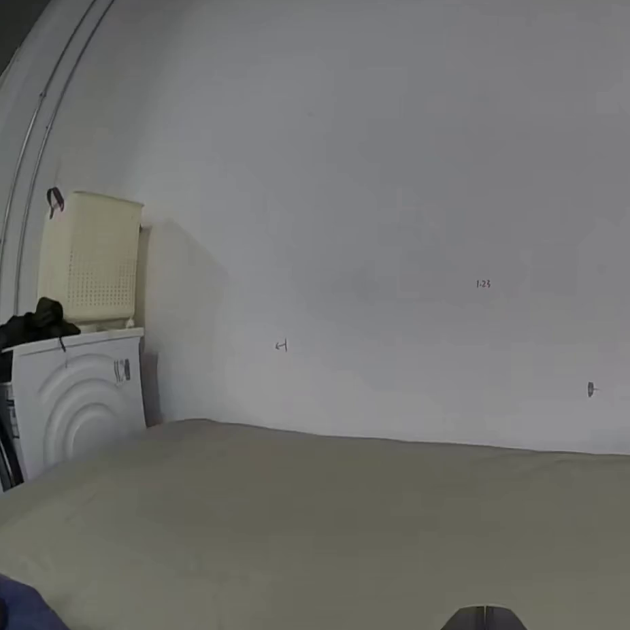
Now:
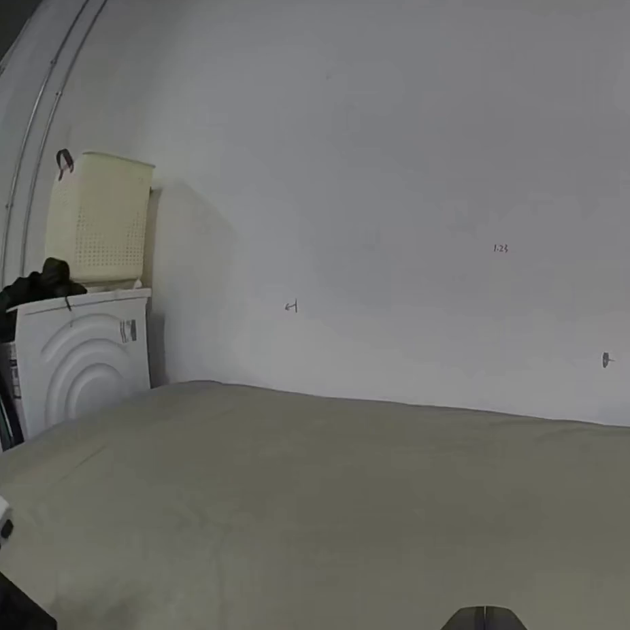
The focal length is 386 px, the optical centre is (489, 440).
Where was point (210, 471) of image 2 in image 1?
[209, 515]
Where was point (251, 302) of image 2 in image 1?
[242, 341]
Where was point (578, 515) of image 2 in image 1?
[566, 549]
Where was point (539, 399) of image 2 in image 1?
[528, 430]
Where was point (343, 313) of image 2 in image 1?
[333, 351]
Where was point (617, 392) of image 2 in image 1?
[604, 419]
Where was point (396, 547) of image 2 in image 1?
[391, 589]
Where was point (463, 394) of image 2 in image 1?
[453, 428]
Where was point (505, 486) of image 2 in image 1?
[495, 523]
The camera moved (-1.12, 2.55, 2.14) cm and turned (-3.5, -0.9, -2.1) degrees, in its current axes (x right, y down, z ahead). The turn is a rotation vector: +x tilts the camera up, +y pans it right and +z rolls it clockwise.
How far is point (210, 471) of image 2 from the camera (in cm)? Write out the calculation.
Match in image 1: (209, 515)
Lens distortion: too large to triangulate
Depth ≈ 53.6 cm
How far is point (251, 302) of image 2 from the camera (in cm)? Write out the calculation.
Match in image 1: (242, 341)
Lens distortion: too large to triangulate
Depth ≈ 107.0 cm
